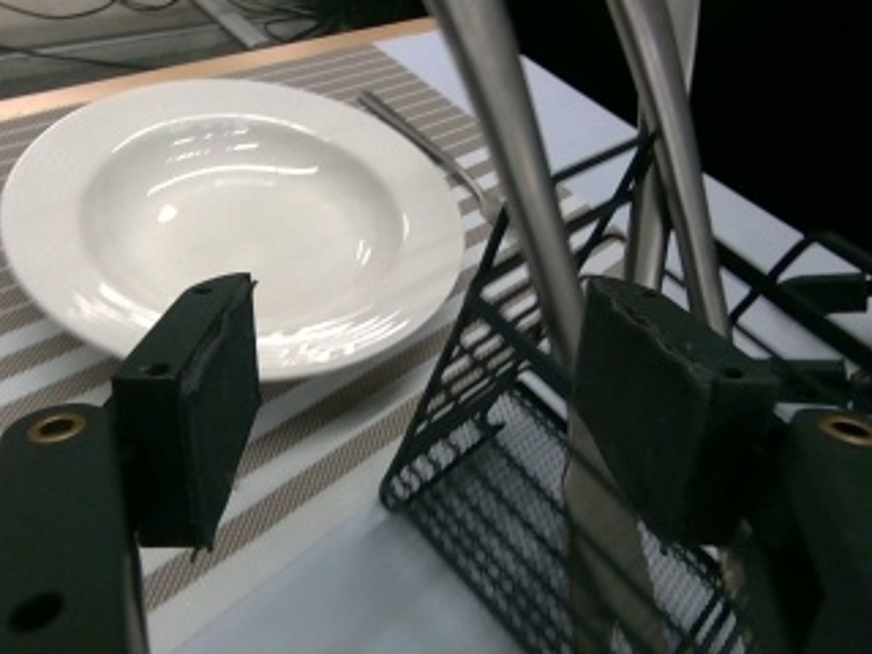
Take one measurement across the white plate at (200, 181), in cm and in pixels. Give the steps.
True size: about 20.3 cm
Edges: (5, 191), (460, 259)
Size in the image = sqrt((460 - 5)^2 + (259 - 191)^2) = 460 px
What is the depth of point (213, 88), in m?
0.33
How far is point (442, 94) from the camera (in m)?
0.45
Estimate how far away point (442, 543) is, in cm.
22.5
